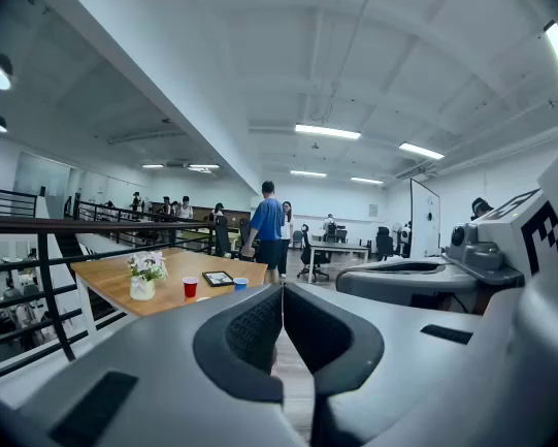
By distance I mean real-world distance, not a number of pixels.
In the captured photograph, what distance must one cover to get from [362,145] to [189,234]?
195.84 inches

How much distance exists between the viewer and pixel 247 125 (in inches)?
136.88

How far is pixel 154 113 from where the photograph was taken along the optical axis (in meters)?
2.71

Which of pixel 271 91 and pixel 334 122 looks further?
pixel 334 122

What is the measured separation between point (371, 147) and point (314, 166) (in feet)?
7.53

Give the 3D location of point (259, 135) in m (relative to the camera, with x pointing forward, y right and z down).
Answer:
(3.941, -0.555, -2.447)

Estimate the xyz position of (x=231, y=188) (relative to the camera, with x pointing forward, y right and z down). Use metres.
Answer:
(6.172, -1.965, -1.435)

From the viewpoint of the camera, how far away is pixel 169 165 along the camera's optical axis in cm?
537.2

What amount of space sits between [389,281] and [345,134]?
2778 millimetres

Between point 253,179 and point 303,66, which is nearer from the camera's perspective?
point 303,66

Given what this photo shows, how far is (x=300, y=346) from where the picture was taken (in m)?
0.09

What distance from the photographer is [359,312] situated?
6.4 centimetres

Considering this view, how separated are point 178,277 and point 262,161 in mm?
5440

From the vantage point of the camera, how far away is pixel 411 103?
2.06 metres

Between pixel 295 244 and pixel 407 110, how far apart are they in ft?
18.27

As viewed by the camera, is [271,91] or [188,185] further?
[188,185]

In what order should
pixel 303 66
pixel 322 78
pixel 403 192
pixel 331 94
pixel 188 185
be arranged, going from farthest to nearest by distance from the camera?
1. pixel 188 185
2. pixel 403 192
3. pixel 331 94
4. pixel 322 78
5. pixel 303 66

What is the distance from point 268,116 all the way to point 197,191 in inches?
173.19

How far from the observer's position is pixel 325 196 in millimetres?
6133

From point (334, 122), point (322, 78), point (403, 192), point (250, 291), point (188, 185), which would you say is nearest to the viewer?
point (250, 291)

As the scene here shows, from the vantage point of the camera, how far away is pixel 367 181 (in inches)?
219.62

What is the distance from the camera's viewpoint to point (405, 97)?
6.441 feet

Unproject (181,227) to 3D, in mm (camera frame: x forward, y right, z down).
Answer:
(1724, -1190, 66)
